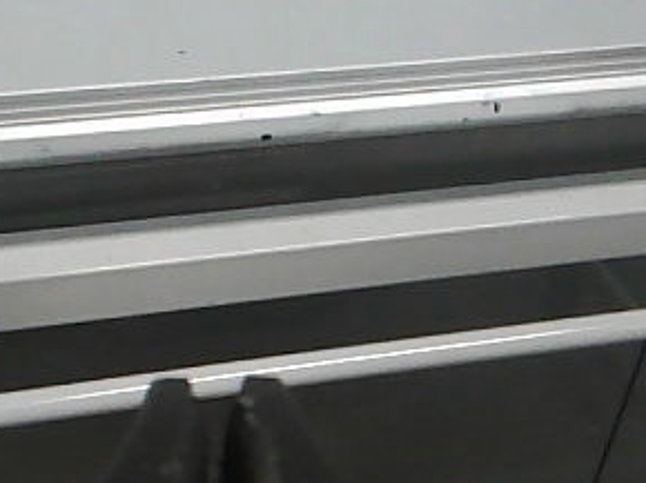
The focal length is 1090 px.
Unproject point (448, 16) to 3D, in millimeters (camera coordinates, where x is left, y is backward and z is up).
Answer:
(-32, -280, 57)

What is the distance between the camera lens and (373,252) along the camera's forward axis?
0.321 metres

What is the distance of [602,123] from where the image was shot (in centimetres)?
32.1

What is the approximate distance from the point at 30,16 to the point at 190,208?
80 millimetres

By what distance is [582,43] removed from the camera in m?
0.299

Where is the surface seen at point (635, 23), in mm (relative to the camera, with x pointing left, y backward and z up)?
(-83, -300, 59)

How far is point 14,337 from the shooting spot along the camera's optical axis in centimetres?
31.4

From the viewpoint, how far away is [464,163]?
1.055 feet

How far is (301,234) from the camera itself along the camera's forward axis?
1.030ft

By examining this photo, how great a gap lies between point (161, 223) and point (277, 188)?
0.034 meters

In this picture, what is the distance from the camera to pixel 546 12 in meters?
0.288

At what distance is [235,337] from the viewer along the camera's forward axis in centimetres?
34.4

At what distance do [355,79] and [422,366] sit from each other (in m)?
0.122

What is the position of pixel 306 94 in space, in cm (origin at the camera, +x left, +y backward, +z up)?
(0.4, -28.2, 3.8)

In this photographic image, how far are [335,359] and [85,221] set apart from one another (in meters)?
0.100

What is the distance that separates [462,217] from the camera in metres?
0.328

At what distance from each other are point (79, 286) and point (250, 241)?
4.9cm
